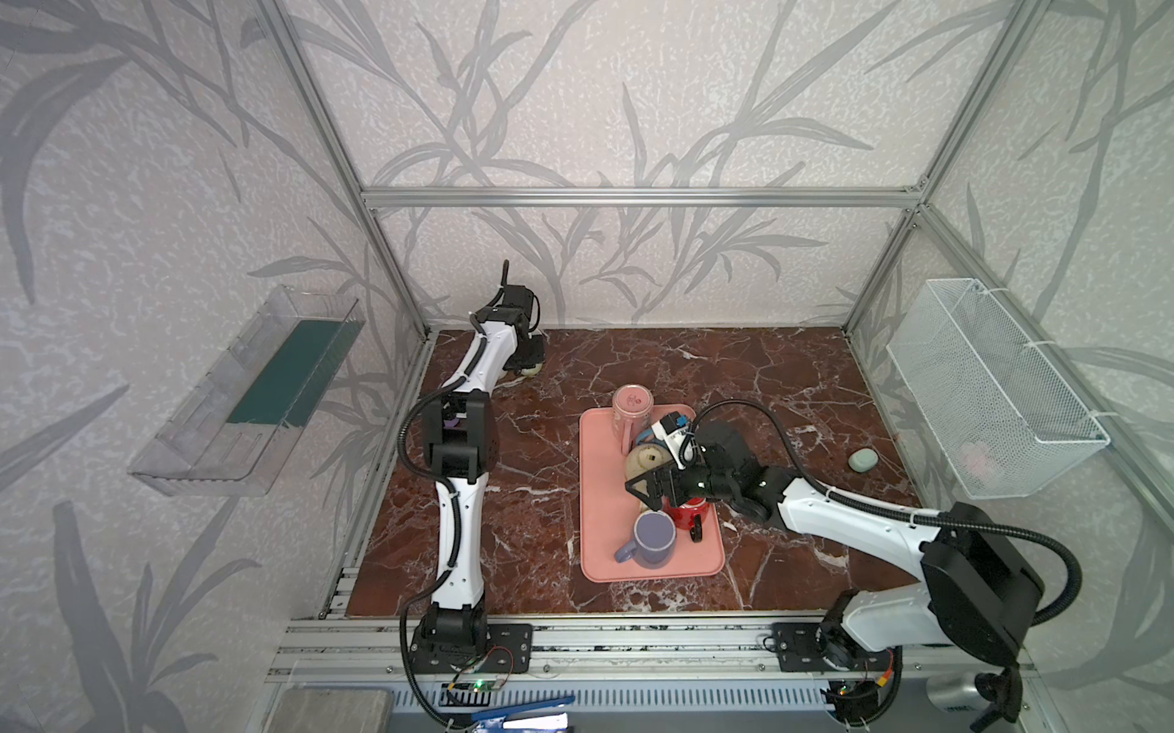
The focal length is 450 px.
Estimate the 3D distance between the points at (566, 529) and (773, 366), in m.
0.658
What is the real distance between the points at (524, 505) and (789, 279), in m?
0.858
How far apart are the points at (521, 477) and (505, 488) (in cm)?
3.9
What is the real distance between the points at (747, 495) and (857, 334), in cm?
84.1
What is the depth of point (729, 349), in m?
1.205
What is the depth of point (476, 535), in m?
0.669
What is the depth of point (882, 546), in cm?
49.9
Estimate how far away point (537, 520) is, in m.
0.898
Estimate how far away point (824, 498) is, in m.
0.562
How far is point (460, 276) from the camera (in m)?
1.152
